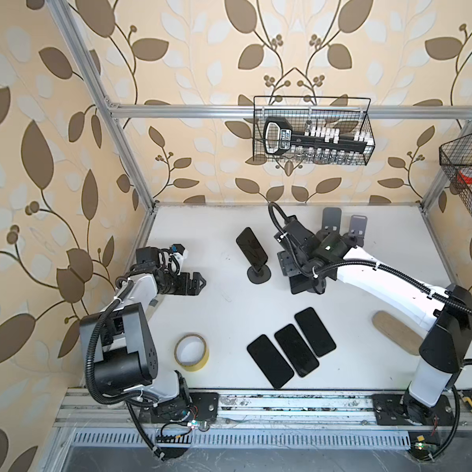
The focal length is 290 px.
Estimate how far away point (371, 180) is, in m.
1.17
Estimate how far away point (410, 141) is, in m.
1.03
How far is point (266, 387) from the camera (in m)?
0.80
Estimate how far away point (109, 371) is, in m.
0.44
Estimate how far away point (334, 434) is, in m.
0.72
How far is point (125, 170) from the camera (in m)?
1.09
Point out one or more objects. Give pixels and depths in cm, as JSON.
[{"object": "red cap plastic bottle", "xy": [467, 176], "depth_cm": 89.1}, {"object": "back wire basket", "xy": [334, 130], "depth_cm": 82.5}, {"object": "yellow tape roll", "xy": [192, 368], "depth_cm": 83.0}, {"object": "black handled tool in basket", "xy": [279, 137], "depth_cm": 85.6}]
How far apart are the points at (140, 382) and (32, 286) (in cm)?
42.7
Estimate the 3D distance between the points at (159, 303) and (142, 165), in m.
0.54
